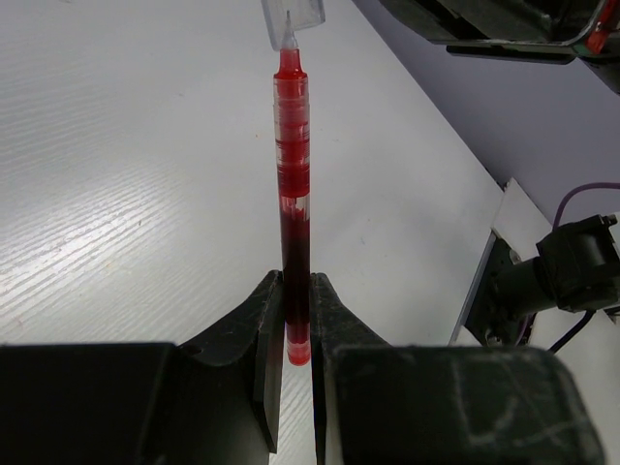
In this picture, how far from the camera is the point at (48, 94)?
Close to 0.260 m.
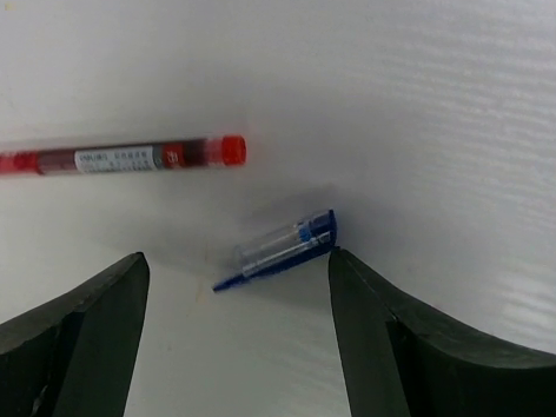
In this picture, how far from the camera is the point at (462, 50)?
Close to 0.126 m.
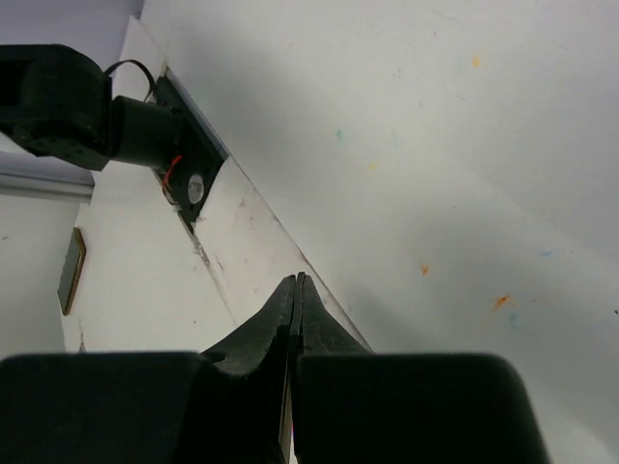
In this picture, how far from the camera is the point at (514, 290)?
Close to 0.156 m.
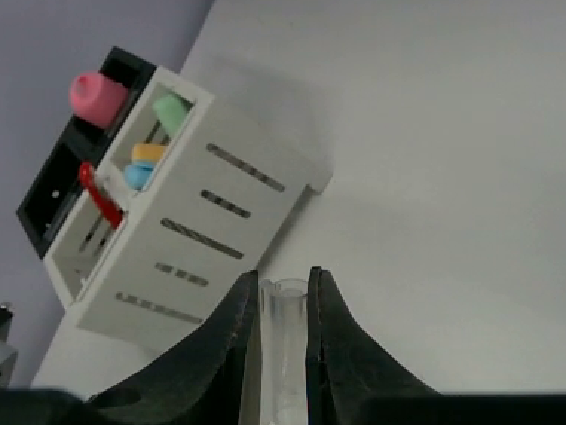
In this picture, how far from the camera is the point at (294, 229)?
Close to 0.487 m.
